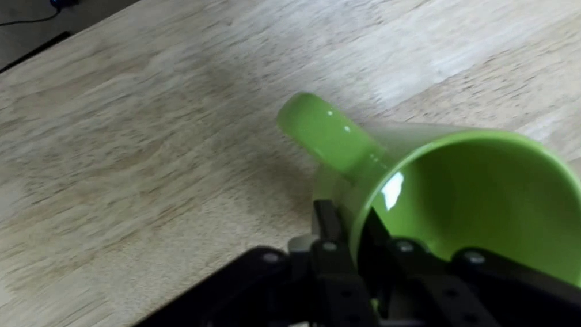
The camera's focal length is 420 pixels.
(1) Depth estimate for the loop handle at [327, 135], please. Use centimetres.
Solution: I'd say 17.4 centimetres.
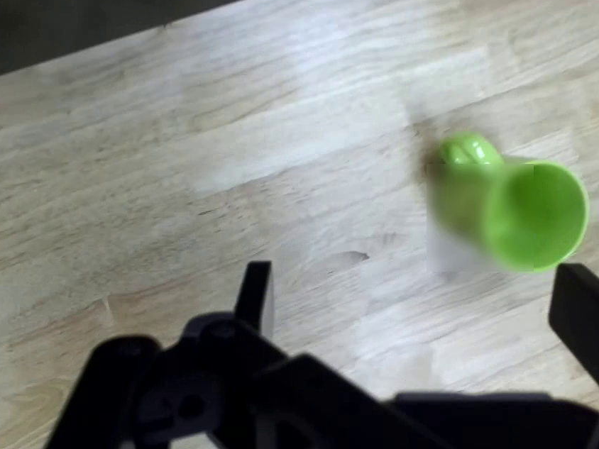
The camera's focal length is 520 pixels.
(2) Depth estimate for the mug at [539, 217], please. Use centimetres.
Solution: I'd say 43.8 centimetres.
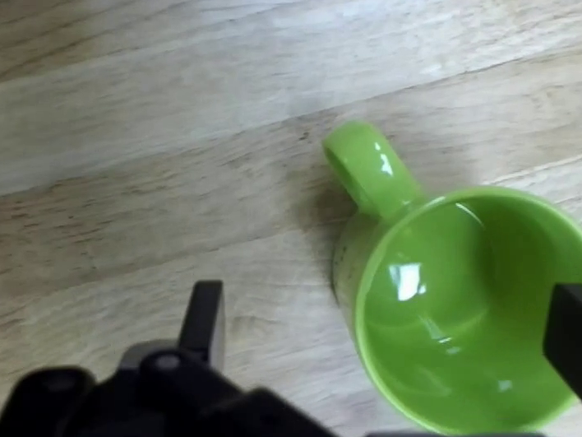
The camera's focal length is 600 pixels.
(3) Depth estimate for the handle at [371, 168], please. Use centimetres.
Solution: I'd say 21.6 centimetres.
